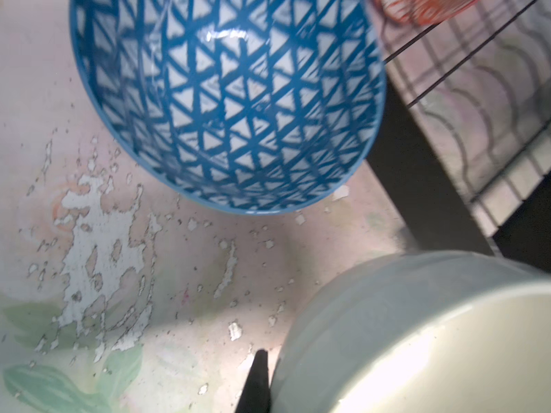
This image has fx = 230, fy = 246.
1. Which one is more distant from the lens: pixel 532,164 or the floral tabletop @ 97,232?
Looks like pixel 532,164.
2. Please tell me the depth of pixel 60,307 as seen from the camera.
Its depth is about 0.143 metres.
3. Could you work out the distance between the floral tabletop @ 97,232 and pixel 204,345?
Roughly 0.102 metres in a straight line.
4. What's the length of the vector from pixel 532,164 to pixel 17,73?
Best guess: 0.425 metres.
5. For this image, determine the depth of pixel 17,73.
Somewhere near 0.157 metres.
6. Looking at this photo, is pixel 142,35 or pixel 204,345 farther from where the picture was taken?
That would be pixel 204,345.
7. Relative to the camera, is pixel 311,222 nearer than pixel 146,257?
No
